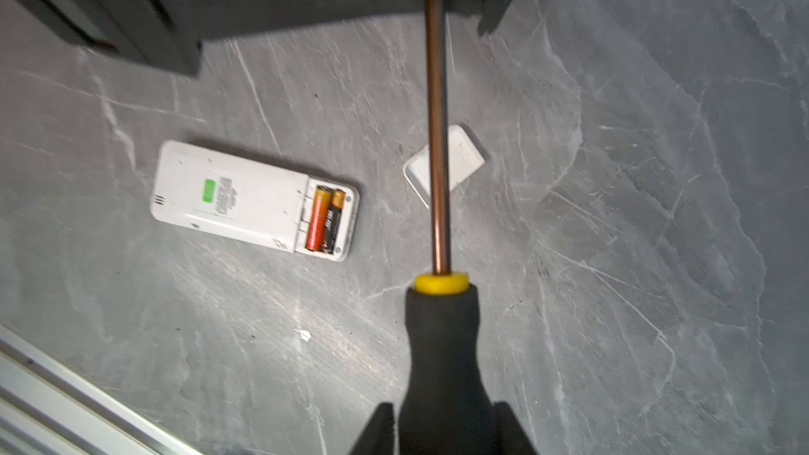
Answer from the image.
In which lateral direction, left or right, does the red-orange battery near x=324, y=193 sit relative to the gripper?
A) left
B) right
A) left
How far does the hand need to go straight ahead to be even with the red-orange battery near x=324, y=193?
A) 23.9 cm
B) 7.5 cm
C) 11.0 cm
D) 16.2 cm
D) 16.2 cm
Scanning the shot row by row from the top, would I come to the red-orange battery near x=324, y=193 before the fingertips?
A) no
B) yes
B) yes
